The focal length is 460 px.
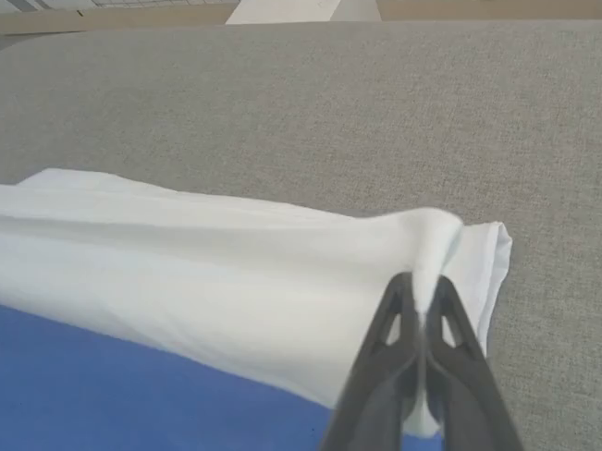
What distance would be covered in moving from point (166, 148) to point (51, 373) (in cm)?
16.2

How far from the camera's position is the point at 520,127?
0.242m

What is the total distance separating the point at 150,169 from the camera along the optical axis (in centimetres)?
34.6

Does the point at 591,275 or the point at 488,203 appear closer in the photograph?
the point at 591,275

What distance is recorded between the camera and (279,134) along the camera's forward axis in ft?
1.035

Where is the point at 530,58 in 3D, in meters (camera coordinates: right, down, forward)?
(0.145, -0.108, 0.270)

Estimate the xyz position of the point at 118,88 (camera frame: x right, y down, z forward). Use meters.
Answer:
(-0.152, -0.117, 0.434)

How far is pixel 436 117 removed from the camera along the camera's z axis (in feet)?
0.886

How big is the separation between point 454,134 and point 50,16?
1.468 meters

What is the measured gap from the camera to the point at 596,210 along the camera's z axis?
0.197 m

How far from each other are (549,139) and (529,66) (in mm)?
65

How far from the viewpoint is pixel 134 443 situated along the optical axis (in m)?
0.230

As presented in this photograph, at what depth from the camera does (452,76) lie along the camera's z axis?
28.5cm

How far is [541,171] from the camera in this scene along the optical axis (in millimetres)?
221

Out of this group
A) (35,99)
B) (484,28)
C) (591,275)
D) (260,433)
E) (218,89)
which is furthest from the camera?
(35,99)

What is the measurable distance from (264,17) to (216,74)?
1.669 ft

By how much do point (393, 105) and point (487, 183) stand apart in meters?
0.090

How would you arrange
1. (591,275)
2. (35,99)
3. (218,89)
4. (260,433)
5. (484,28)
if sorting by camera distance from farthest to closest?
1. (35,99)
2. (218,89)
3. (484,28)
4. (260,433)
5. (591,275)

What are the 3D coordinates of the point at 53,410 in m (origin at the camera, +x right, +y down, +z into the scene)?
(-0.125, 0.096, 0.259)

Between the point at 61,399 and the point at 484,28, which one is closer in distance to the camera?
the point at 61,399

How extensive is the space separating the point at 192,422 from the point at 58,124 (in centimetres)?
31.6

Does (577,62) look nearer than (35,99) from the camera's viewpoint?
Yes

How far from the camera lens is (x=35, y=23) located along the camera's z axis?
1.468 metres
